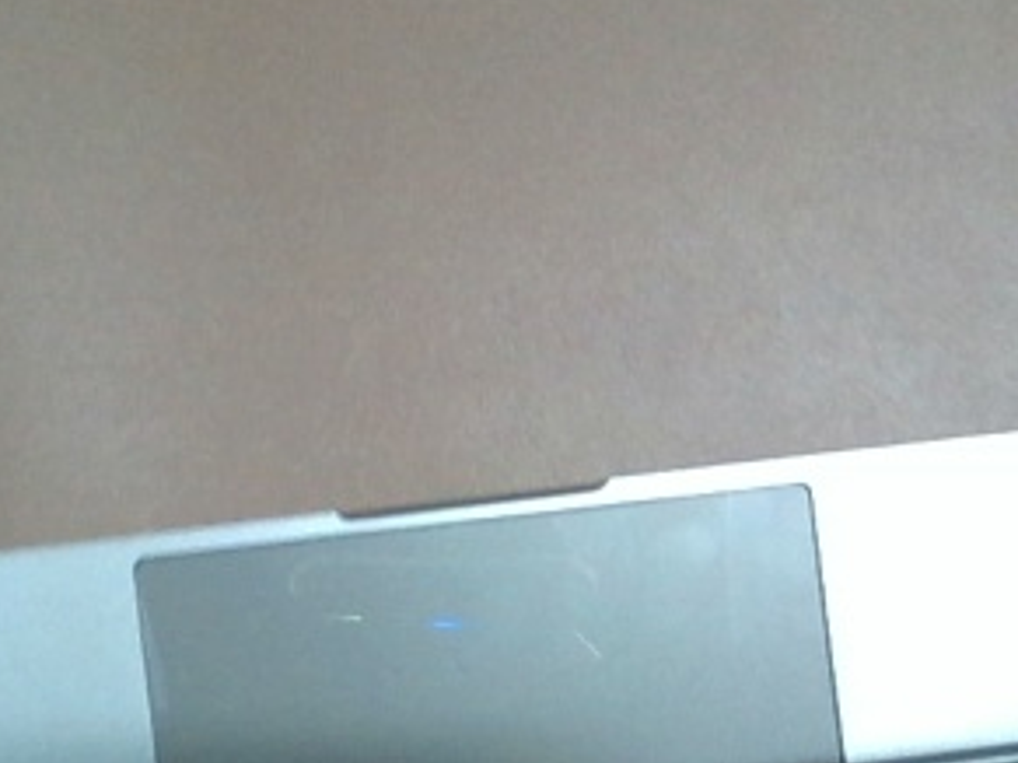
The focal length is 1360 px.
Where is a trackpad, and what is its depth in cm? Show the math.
Pixel: (488, 652)
Opposite edges: (153, 704), (823, 621)
Apparent span = √((823 − 153)² + (704 − 621)²) = 675 px
Physical span ≈ 13.5 cm
Depth = focal length × physical span ÷ apparent span = 1360 × 13.5 ÷ 675 = 27.2 cm
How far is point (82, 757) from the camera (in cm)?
26.6
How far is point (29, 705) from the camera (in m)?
0.266
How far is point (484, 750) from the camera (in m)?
0.270
